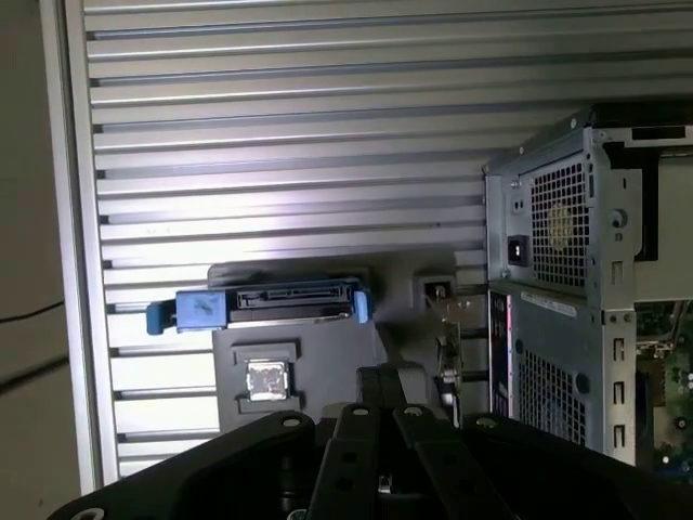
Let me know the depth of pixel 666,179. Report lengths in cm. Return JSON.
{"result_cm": 22.2}
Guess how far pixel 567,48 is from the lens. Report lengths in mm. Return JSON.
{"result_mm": 368}
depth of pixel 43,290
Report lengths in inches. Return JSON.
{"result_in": 45.9}
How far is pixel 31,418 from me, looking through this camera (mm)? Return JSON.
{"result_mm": 1186}
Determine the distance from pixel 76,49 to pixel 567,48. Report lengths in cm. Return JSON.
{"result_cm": 42.7}
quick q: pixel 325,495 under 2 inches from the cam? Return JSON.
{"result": false}
